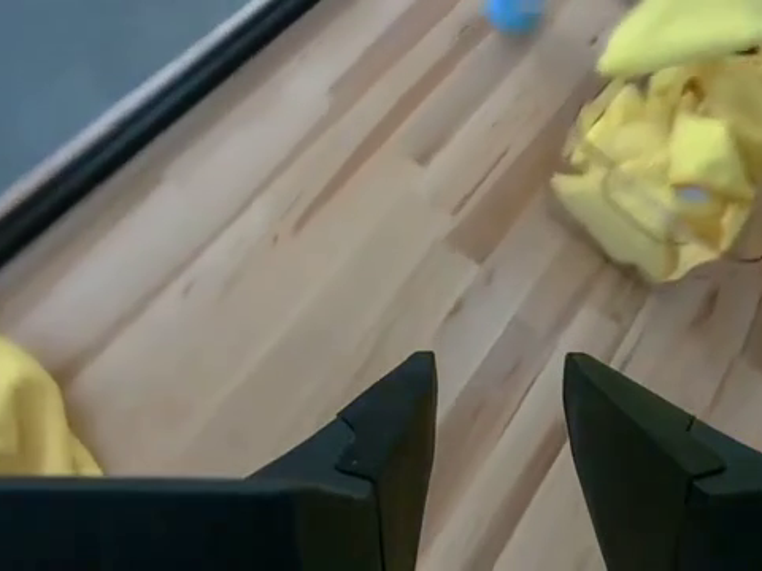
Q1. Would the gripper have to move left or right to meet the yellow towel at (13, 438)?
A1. Left.

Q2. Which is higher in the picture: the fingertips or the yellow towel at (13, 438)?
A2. The fingertips.

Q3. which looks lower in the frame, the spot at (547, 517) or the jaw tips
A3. The spot at (547, 517).

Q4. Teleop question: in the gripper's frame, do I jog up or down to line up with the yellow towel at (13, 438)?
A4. Down.

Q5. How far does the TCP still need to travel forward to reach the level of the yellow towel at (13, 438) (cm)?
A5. 16.3 centimeters.

